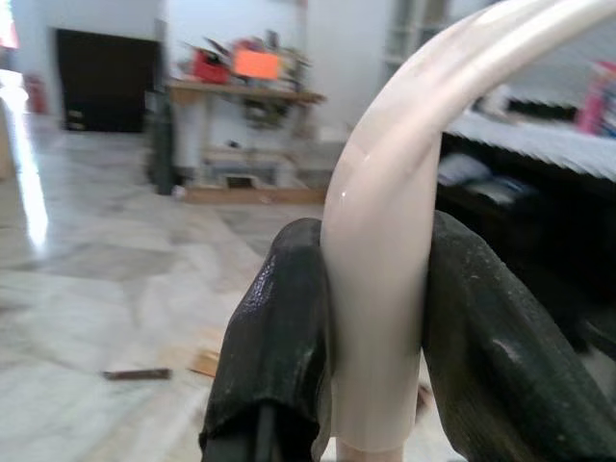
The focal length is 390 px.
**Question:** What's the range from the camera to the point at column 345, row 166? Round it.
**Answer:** approximately 7 centimeters

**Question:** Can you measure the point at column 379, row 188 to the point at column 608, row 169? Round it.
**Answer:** approximately 148 centimeters

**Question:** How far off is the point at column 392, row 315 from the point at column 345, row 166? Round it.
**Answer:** approximately 3 centimeters

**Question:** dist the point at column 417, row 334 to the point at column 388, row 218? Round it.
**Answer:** approximately 3 centimeters

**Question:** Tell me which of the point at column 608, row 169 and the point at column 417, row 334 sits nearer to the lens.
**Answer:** the point at column 417, row 334

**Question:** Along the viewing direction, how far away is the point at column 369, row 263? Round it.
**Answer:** approximately 7 centimeters

